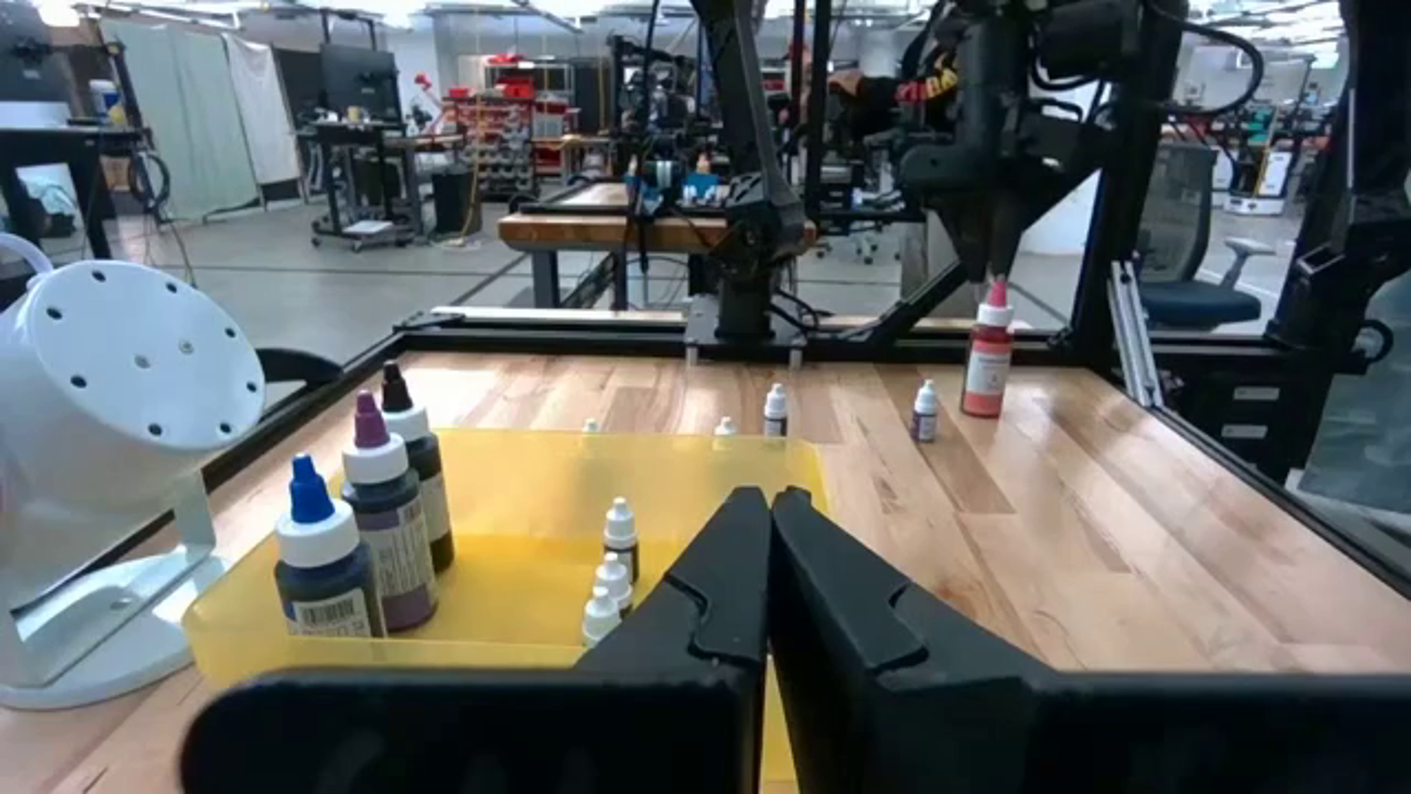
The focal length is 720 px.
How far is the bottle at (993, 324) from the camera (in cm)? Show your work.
Real size: about 12.0 cm
Edge pixels: (980, 415), (1001, 275)
Apparent size = sqrt((1001 - 980)^2 + (415 - 275)^2) = 142 px
Depth = focal length * real size / apparent size = 720 * 12.0 / 142 = 60.8 cm
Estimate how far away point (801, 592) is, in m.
0.08
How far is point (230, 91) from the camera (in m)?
4.45
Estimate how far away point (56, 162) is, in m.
3.29
